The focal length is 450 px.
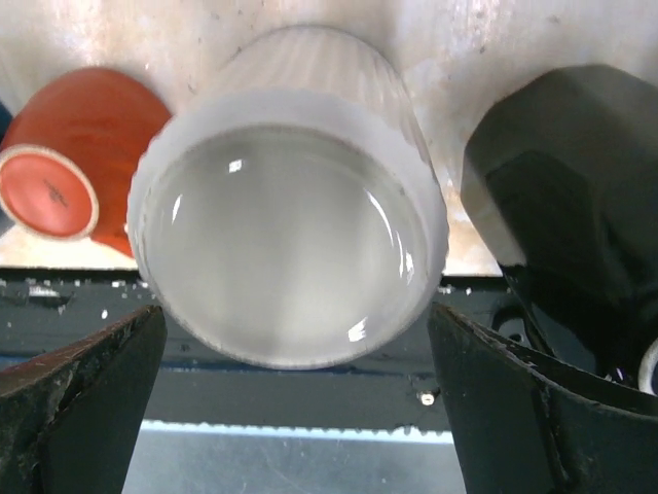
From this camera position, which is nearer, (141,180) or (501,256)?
(141,180)

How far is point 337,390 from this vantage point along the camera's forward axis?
274mm

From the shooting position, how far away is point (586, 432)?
0.223 ft

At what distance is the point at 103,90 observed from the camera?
6.66 inches

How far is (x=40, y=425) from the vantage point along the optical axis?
76mm

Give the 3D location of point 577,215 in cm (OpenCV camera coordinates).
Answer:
(6.6, -0.8, 12.0)

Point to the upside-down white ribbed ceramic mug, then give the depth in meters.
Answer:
(288, 247), 0.108 meters

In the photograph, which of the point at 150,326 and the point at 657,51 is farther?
the point at 657,51

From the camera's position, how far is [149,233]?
4.27 inches

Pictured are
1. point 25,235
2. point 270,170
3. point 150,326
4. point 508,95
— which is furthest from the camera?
point 25,235

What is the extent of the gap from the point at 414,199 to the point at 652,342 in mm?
60

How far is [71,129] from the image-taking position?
0.150 m

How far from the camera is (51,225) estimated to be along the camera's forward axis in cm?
15.6

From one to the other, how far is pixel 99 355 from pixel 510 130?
0.153 metres

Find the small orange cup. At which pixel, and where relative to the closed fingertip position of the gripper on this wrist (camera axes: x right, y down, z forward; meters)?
[67,170], offset (-0.077, -0.047, -0.004)

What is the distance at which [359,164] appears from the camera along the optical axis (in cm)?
9.6

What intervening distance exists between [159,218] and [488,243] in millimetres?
122

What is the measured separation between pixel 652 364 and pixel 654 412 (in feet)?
0.141

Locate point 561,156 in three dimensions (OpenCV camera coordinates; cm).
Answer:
(7.0, -2.7, 13.6)
